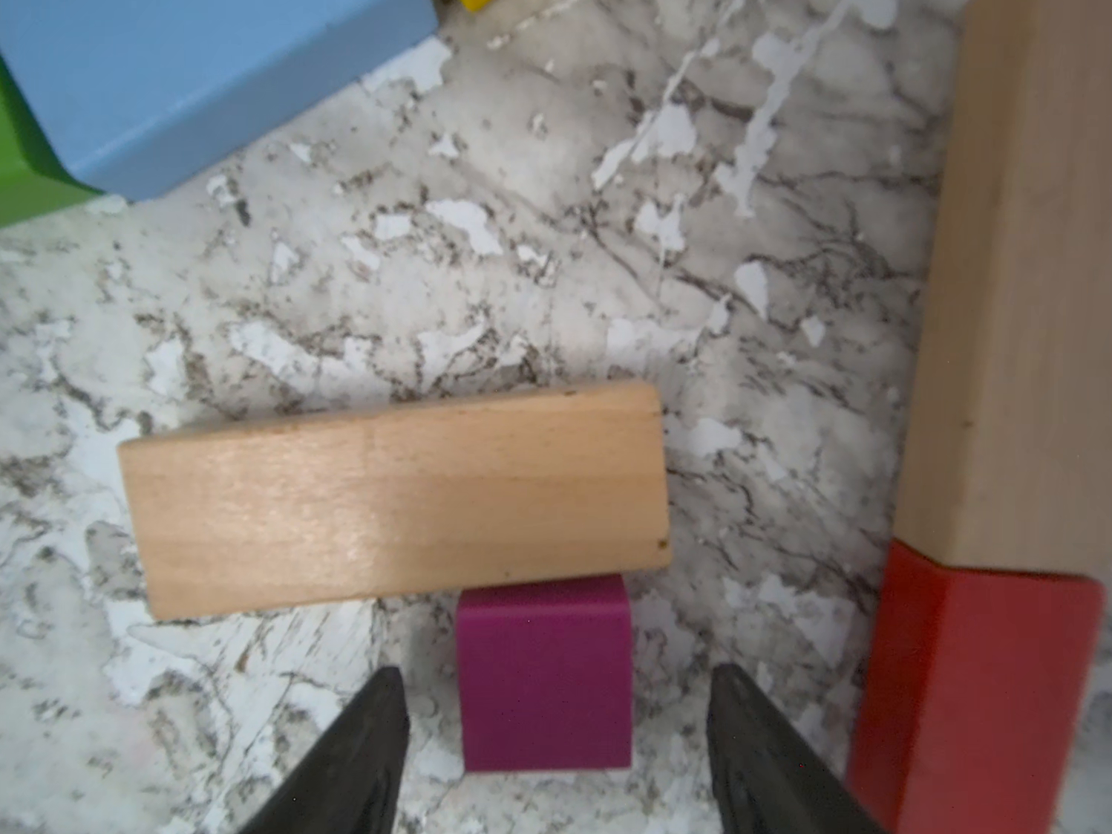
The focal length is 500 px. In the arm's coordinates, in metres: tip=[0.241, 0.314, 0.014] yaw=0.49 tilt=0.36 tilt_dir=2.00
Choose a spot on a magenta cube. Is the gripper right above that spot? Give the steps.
Magenta cube: at (545, 713)
Going straight down, the gripper lands at: (546, 699)
Offset right in the picture ≈ -0.001 m
Offset up in the picture ≈ 0.003 m
Picture right, in the arm's axes = (cos(yaw), sin(yaw)) = (cos(0.49), sin(0.49)) = (0.882, 0.471)
Picture up, in the arm's axes = (-sin(yaw), cos(yaw)) = (-0.471, 0.882)
Move = offset right × picture right + offset up × picture up = -0.001 × (0.882, 0.471) + 0.003 × (-0.471, 0.882) = (-0.002, 0.002) m
Goal = tip + move = (0.241, 0.314) + (-0.002, 0.002) = (0.239, 0.316) m
Distance to move = √((-0.002)² + 0.002²) = 0.003 m
Lined up (within 0.02 m)? 0.003 < 0.02, so yes
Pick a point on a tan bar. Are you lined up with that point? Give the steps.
Tan bar: at (396, 497)
Going straight down, the gripper lands at: (546, 699)
Offset right in the picture ≈ -0.026 m
Offset up in the picture ≈ 0.039 m
Picture right, in the arm's axes = (cos(yaw), sin(yaw)) = (cos(0.49), sin(0.49)) = (0.882, 0.471)
Picture up, in the arm's axes = (-sin(yaw), cos(yaw)) = (-0.471, 0.882)
Move = offset right × picture right + offset up × picture up = -0.026 × (0.882, 0.471) + 0.039 × (-0.471, 0.882) = (-0.041, 0.022) m
Goal = tip + move = (0.241, 0.314) + (-0.041, 0.022) = (0.200, 0.336) m
Distance to move = √((-0.041)² + 0.022²) = 0.047 m
Lined up (within 0.02 m)? 0.047 ≥ 0.02, so no
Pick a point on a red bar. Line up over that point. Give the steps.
Red bar: at (969, 696)
Going straight down, the gripper lands at: (546, 699)
Offset right in the picture ≈ 0.073 m
Offset up in the picture ≈ 0.005 m
Picture right, in the arm's axes = (cos(yaw), sin(yaw)) = (cos(0.49), sin(0.49)) = (0.882, 0.471)
Picture up, in the arm's axes = (-sin(yaw), cos(yaw)) = (-0.471, 0.882)
Move = offset right × picture right + offset up × picture up = 0.073 × (0.882, 0.471) + 0.005 × (-0.471, 0.882) = (0.062, 0.039) m
Goal = tip + move = (0.241, 0.314) + (0.062, 0.039) = (0.303, 0.353) m
Distance to move = √(0.062² + 0.039²) = 0.073 m
Already lined up (within 0.02 m)? 0.073 ≥ 0.02, so no
